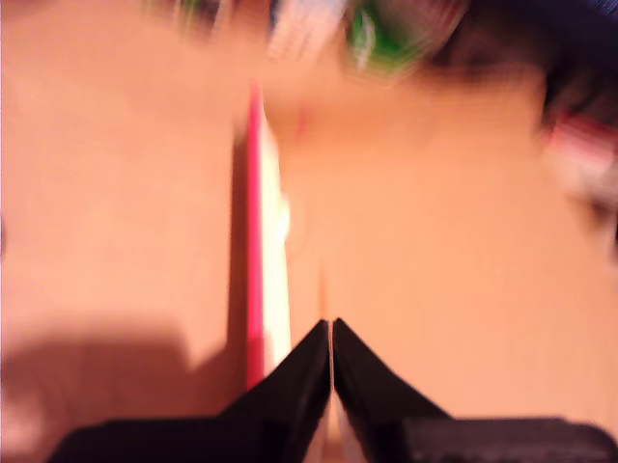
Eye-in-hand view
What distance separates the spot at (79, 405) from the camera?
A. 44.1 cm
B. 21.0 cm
B.

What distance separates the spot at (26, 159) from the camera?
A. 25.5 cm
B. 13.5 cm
A.

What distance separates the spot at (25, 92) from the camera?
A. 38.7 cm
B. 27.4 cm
B.

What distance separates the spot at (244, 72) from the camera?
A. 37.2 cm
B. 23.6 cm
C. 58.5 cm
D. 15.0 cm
A.

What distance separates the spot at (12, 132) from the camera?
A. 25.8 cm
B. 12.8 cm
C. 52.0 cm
A.

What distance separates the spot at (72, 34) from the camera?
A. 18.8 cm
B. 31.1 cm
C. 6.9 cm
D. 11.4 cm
B.

